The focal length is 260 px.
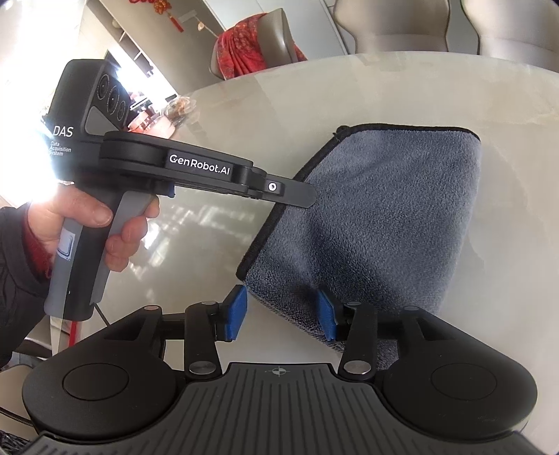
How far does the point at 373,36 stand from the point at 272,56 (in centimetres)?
39.3

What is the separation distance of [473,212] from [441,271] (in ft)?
0.260

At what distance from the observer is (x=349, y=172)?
18.0 centimetres

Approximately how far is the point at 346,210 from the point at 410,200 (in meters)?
0.042

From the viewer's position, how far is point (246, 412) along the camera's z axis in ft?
0.140

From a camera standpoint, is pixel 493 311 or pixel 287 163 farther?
pixel 287 163

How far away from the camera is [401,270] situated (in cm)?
13.2

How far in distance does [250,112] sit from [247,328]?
383 mm

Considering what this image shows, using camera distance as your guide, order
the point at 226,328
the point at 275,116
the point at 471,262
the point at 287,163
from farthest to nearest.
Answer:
the point at 275,116 > the point at 287,163 > the point at 471,262 > the point at 226,328

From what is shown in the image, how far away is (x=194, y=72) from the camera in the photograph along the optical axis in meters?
2.296

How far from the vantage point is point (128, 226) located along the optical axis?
0.515 ft

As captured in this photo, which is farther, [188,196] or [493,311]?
[188,196]

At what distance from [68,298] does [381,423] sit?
201 mm

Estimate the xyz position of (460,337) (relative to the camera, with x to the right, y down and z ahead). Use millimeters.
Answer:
(54, 32, 61)

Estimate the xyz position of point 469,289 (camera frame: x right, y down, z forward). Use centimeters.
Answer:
(12.3, 3.8, 13.6)

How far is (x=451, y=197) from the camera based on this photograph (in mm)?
130

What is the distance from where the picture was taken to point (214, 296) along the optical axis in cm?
23.2

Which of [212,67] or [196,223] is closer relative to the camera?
[196,223]

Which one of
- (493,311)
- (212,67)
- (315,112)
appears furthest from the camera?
(212,67)

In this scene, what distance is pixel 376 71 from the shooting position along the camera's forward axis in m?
0.338

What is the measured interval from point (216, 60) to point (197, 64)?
1.780 m

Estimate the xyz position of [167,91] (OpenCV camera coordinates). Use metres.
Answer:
(-1.253, -1.535, 2.371)

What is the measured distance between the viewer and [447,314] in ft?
0.441
